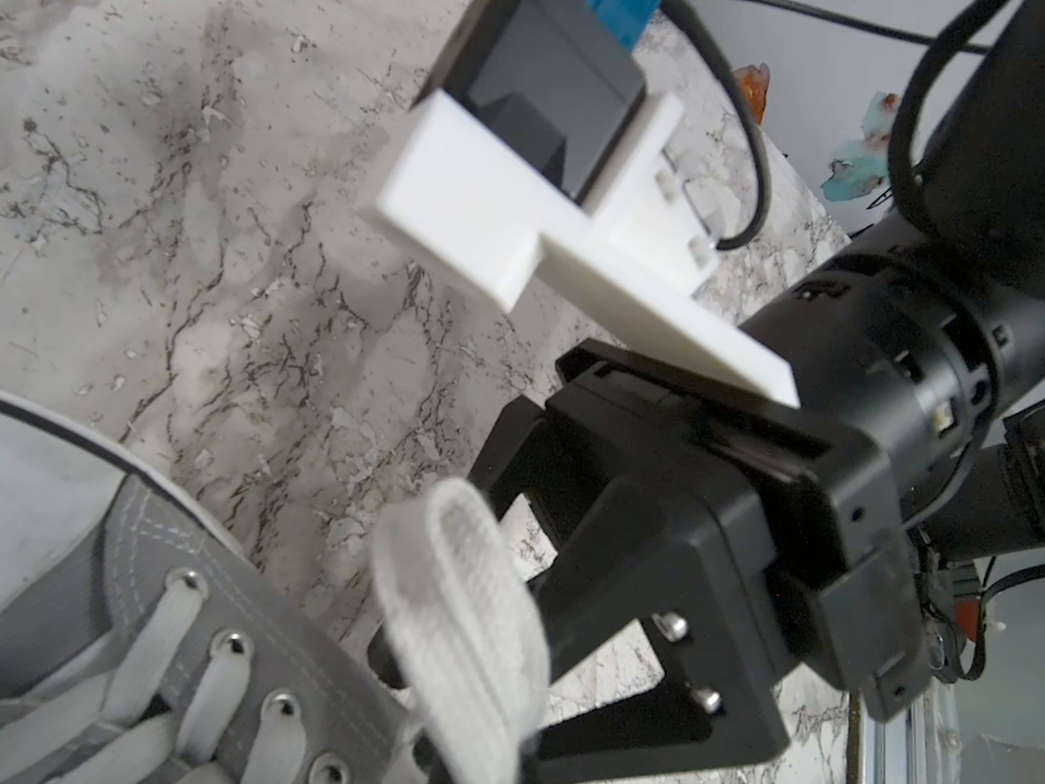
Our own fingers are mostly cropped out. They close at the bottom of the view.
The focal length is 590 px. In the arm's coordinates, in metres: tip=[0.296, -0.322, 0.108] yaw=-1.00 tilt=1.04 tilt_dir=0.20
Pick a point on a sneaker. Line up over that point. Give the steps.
Sneaker: pixel (3, 712)
Going straight down, the gripper lands at: (302, 758)
Offset right in the picture ≈ -0.068 m
Offset up in the picture ≈ 0.007 m
Picture right, in the arm's axes = (cos(yaw), sin(yaw)) = (cos(-1.00), sin(-1.00)) = (0.540, -0.841)
Picture up, in the arm's axes = (-sin(yaw), cos(yaw)) = (0.841, 0.540)
Move = offset right · picture right + offset up · picture up = -0.068 · (0.540, -0.841) + 0.007 · (0.841, 0.540) = (-0.031, 0.061) m
Goal = tip + move = (0.296, -0.322) + (-0.031, 0.061) = (0.265, -0.261) m
Length of the move = √((-0.031)² + 0.061²) = 0.068 m
Lined up to begin with (within 0.02 m)? 0.068 ≥ 0.02, so no
